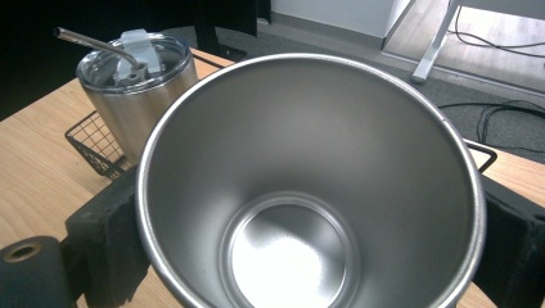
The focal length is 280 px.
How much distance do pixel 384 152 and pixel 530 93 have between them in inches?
71.39

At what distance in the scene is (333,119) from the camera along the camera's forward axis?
95 millimetres

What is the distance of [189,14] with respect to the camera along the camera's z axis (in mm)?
1321

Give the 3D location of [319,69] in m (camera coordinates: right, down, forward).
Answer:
(0.015, -0.026, 0.088)

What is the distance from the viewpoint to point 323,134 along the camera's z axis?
0.098m

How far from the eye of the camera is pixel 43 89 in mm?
780

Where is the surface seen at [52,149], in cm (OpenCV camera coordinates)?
(-30.8, -0.6, 38.8)

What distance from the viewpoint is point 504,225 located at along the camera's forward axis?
0.207ft

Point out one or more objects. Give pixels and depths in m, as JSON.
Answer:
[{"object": "metal straw", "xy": [90, 42], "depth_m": 0.178}]

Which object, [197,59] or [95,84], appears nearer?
[95,84]

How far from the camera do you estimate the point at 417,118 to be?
0.259ft

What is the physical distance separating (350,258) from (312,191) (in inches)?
1.10

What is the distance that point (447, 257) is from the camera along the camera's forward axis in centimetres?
6.5

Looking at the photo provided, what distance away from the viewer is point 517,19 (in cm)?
183.1

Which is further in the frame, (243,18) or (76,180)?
(243,18)

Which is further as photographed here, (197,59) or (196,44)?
(196,44)

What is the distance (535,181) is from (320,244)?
36.2cm

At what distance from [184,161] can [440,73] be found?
5.799ft
